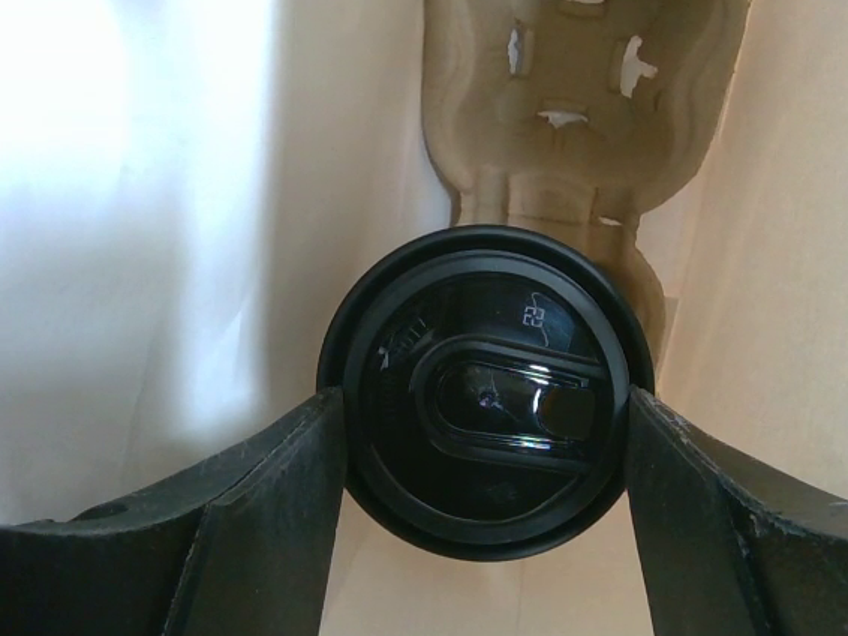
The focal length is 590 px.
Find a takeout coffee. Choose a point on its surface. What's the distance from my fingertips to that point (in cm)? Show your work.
Where the fingertips would meet: at (485, 399), depth ~ 14.9 cm
Takeout coffee: at (480, 335), depth ~ 13.4 cm
Forward = object depth - fingertip depth = 13.4 - 14.9 = -1.5 cm
Right of the fingertips ~ -0.1 cm
Down from the fingertips ~ -1.6 cm
Total distance = sqrt(forward**2 + right**2 + down**2) = sqrt((-1.5)**2 + (-0.1)**2 + (-1.6)**2) = 2.2 cm
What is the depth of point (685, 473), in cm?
9.6
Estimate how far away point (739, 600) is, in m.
0.07
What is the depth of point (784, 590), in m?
0.06
